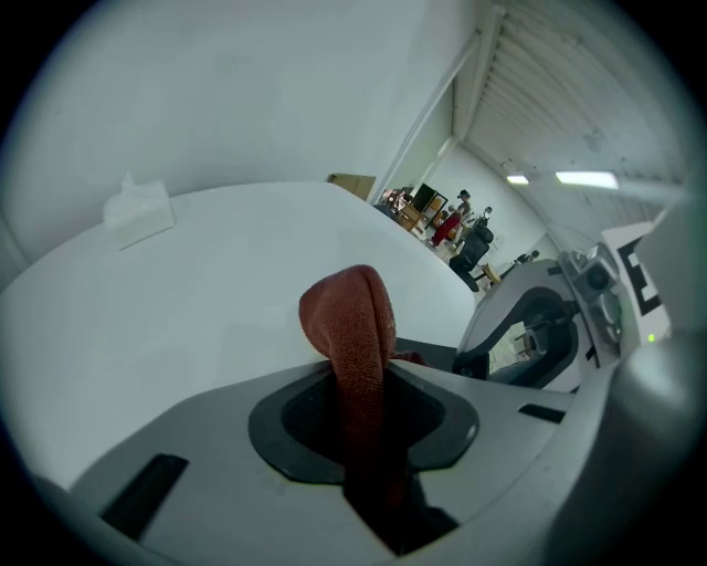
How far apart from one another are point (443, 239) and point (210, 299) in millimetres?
3895

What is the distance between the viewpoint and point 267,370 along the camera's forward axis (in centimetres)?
13.4

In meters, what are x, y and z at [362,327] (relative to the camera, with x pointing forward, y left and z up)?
(0.094, -0.003, -0.028)

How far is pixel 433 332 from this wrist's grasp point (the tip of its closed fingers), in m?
0.192

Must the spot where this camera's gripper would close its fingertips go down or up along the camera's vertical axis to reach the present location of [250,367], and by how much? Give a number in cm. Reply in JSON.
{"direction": "down", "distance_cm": 2.8}

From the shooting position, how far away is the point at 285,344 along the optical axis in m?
0.158

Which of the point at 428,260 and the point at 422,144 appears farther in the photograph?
the point at 422,144

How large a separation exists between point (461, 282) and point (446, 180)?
4273mm

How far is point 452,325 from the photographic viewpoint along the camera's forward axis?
0.945ft

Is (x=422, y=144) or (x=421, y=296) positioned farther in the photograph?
(x=422, y=144)

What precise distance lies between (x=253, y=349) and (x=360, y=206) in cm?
46.7

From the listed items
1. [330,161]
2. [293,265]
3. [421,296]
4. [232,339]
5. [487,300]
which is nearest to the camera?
[487,300]

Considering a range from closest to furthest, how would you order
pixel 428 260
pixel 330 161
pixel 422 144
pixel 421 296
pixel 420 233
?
pixel 421 296 < pixel 428 260 < pixel 330 161 < pixel 422 144 < pixel 420 233

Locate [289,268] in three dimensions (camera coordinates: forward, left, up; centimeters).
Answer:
(22.2, 9.3, 1.6)

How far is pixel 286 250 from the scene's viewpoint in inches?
9.47

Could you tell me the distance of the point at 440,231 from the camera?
10.678ft

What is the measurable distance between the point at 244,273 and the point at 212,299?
50 millimetres

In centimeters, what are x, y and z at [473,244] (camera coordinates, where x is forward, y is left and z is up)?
(220.2, -176.5, 52.7)

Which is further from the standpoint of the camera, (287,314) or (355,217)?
(355,217)

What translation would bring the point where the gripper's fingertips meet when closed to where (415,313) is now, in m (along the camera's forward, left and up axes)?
(0.158, -0.091, -0.004)

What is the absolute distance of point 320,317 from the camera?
0.338 ft

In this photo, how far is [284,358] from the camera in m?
0.148

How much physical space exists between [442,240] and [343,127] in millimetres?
3415

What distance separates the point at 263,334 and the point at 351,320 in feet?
0.374

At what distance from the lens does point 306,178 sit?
0.627 metres

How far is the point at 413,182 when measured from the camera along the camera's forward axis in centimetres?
304.2

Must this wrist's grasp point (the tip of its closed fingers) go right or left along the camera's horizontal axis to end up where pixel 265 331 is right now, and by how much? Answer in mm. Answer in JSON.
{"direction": "left", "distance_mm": 103}
